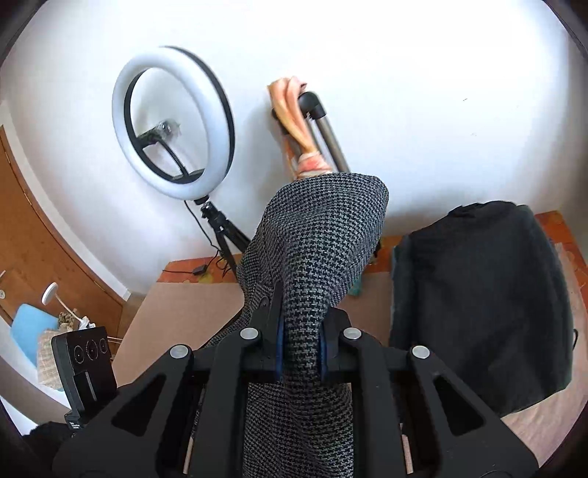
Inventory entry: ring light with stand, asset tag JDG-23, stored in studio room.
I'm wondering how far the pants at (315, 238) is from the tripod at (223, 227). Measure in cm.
30.5 centimeters.
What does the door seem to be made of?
Brown wood
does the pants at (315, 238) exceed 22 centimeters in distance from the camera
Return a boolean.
False
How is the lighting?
The scene is brightly lit, with the white wall looking very bright near the top.
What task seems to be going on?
Folding clothes
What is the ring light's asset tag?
The ring light's asset tag is JDG-23.
